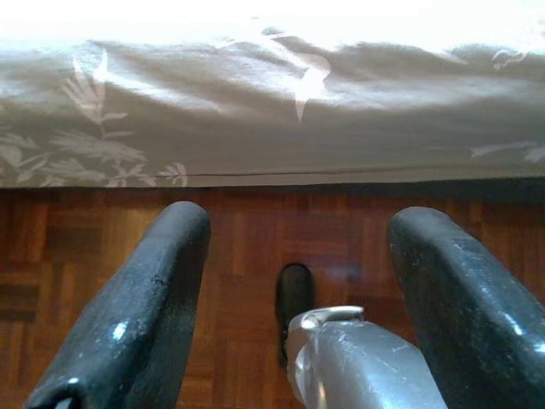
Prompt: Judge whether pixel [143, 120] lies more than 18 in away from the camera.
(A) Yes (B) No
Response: (B) No

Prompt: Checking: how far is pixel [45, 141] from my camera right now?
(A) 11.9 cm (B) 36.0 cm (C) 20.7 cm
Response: (B) 36.0 cm

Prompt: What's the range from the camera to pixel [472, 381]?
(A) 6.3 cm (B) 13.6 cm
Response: (A) 6.3 cm

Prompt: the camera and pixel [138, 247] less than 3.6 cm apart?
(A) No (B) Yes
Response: (A) No

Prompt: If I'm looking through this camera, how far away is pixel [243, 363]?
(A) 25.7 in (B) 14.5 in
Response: (A) 25.7 in

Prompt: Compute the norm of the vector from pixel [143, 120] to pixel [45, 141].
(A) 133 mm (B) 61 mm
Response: (A) 133 mm

